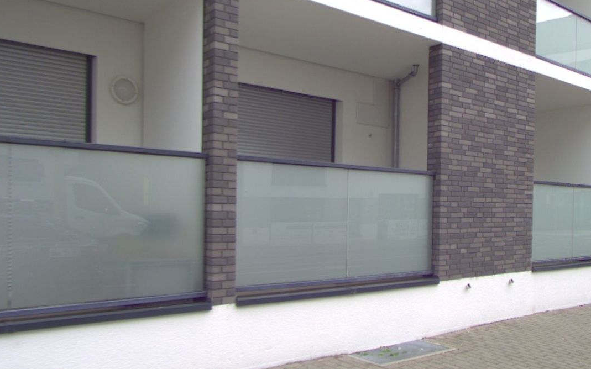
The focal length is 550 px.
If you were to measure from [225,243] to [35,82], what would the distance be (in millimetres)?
2625

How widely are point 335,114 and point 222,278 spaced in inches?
149

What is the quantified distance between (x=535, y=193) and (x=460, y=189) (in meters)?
1.60

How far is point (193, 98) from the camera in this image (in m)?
5.06

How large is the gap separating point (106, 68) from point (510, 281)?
5448mm

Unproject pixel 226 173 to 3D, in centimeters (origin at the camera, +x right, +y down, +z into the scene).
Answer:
(-57, -8, 469)

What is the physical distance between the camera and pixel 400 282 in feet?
18.8

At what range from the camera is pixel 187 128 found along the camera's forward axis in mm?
5141

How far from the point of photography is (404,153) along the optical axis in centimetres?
803

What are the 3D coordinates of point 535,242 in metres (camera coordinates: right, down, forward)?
(3.47, 0.80, 7.61)

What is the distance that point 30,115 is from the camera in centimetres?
569

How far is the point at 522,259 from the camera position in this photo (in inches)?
281

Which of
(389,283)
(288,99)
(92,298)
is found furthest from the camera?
(288,99)

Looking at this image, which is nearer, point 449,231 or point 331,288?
point 331,288

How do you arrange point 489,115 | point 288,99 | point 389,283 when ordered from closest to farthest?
point 389,283
point 489,115
point 288,99

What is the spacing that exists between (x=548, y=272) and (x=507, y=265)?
1.10 m

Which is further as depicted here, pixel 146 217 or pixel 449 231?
pixel 449 231

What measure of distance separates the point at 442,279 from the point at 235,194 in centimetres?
287

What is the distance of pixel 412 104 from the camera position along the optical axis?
26.1 feet

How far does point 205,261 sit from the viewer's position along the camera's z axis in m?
4.74

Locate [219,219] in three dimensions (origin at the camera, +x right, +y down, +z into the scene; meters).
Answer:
(-0.63, 0.29, 4.65)

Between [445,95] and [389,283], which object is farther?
[445,95]

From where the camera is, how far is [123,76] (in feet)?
19.6
